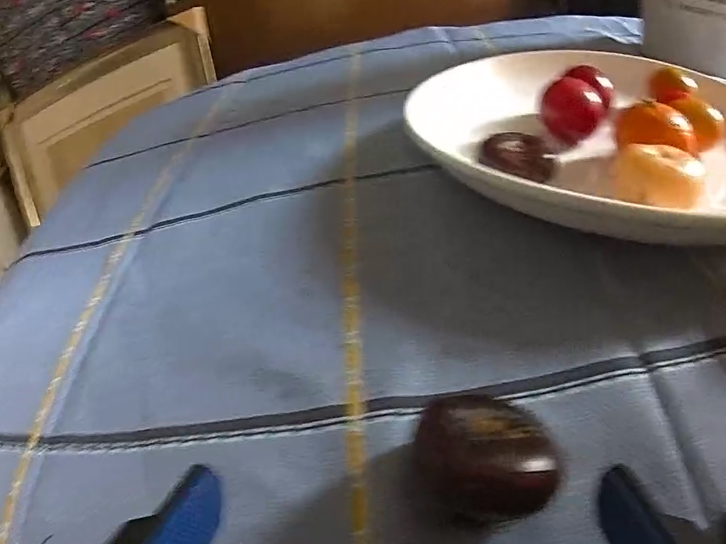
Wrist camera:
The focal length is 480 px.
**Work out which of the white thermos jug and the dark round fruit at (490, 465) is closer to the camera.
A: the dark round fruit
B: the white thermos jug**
A

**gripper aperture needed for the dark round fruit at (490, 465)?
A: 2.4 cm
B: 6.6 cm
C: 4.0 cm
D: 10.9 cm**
C

